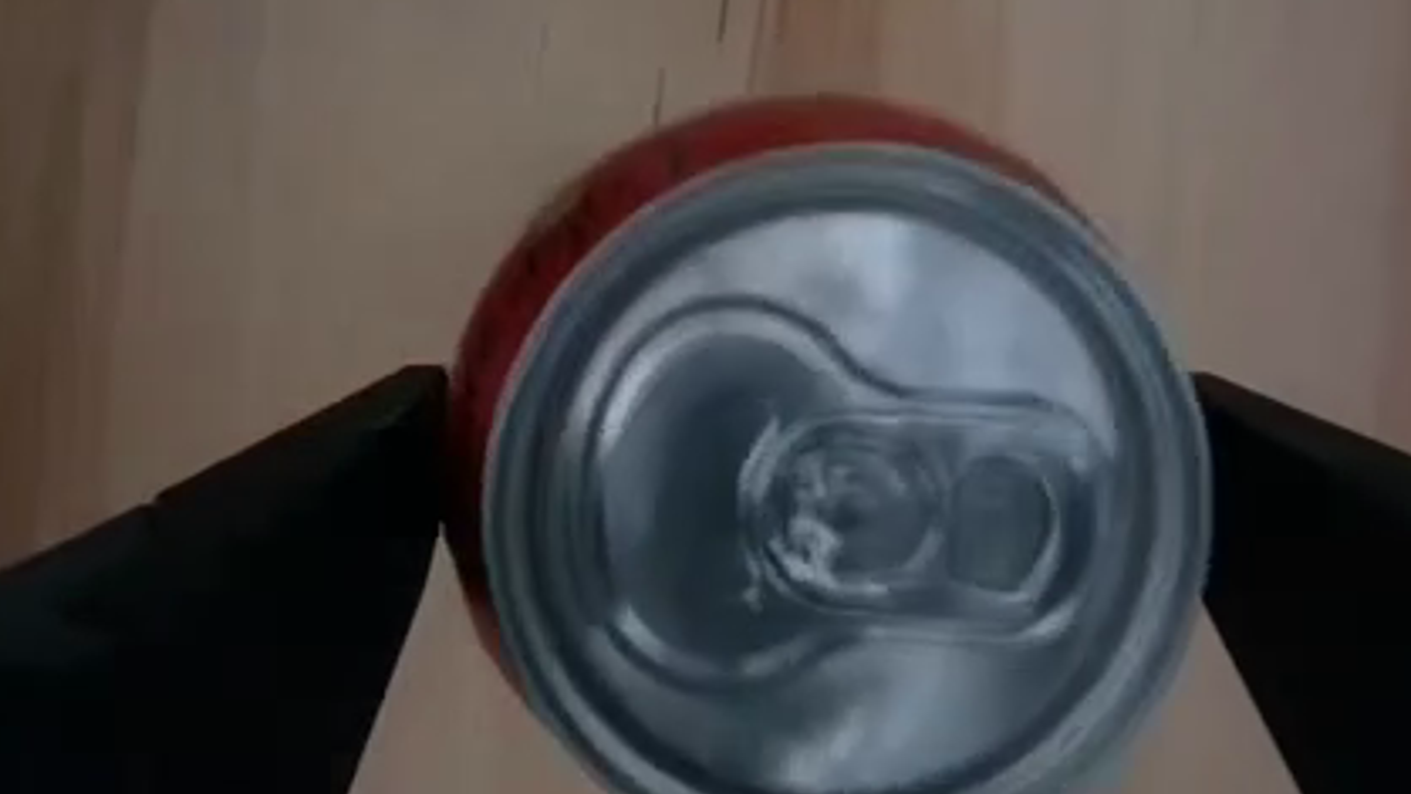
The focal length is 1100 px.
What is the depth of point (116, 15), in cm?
19.2
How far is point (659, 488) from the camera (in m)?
0.080
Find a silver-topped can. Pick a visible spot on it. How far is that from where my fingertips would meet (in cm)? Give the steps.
Where the fingertips would meet: pixel (817, 428), depth ≈ 11.0 cm
Silver-topped can: pixel (832, 511), depth ≈ 8.0 cm
Forward = object depth - fingertip depth = 8.0 - 11.0 = -3.0 cm
Right of the fingertips ≈ -0.2 cm
Down from the fingertips ≈ 0.1 cm
Straight-line distance = sqrt(forward^2 + right^2 + down^2) = sqrt((-3.0)^2 + (-0.2)^2 + 0.1^2) = 3.0 cm
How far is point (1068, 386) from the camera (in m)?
0.082
